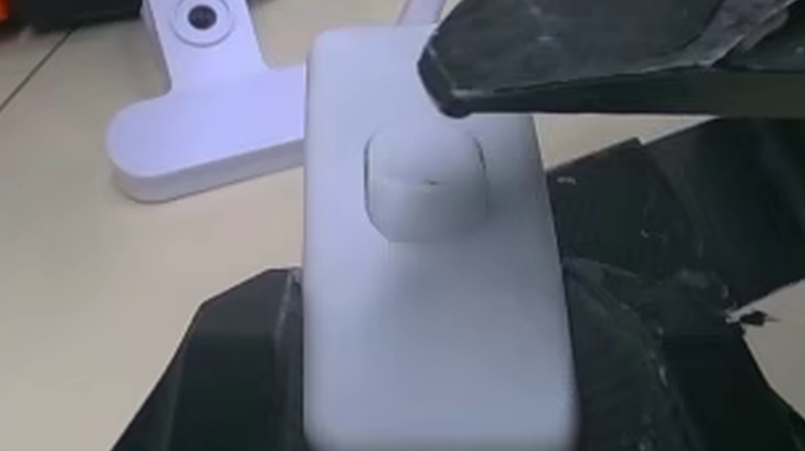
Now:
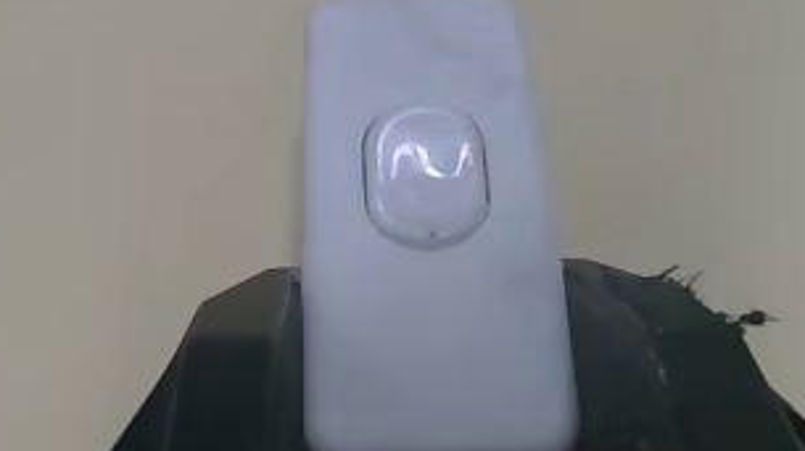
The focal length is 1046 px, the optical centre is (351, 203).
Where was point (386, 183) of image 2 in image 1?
moved
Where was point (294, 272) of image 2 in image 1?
on the gripper
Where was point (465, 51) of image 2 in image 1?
out of view
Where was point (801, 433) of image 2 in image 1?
on the gripper
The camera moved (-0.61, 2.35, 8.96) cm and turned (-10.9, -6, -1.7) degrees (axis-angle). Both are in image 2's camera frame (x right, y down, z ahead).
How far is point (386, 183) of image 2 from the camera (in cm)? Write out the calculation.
Same point in image 1: it moved, so can't triangulate
Depth ≈ 9.0 cm
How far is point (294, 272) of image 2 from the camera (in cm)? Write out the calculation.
Same point in image 1: it moves with the camera, so can't triangulate
Depth ≈ 9.2 cm
